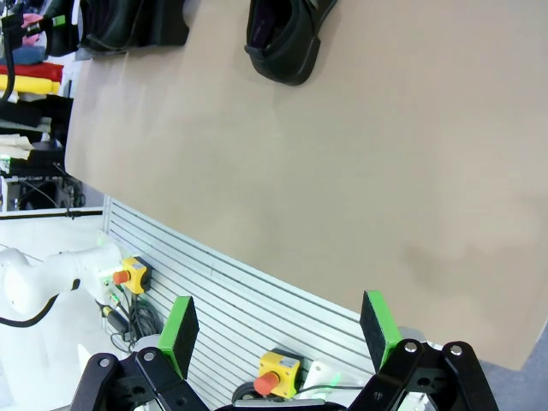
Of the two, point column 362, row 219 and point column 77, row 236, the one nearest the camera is point column 362, row 219.
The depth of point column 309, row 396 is 54.4 centimetres.
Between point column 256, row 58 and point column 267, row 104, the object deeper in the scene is point column 267, row 104.
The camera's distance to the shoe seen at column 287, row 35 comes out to 32.5 centimetres.
